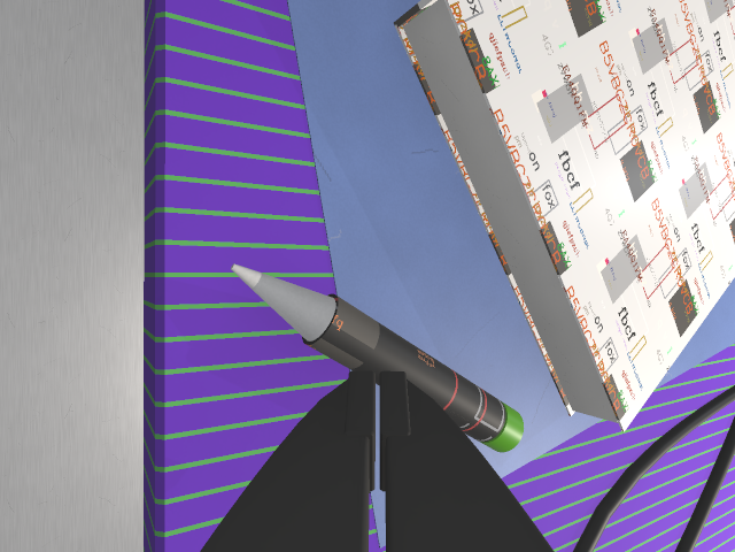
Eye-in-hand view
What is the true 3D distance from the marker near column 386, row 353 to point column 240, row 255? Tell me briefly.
The distance is about 1.9 inches.
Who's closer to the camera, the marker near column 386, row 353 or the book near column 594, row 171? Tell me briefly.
The marker is closest.
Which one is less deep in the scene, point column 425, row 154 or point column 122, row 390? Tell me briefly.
Point column 425, row 154 is nearer the lens.
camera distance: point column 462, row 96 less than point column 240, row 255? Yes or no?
No.
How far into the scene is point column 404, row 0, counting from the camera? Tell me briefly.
I'd say 6.1 inches.
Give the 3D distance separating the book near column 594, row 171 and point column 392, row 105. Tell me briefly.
3.0 inches
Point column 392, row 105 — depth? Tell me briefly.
About 6.0 inches from the camera.
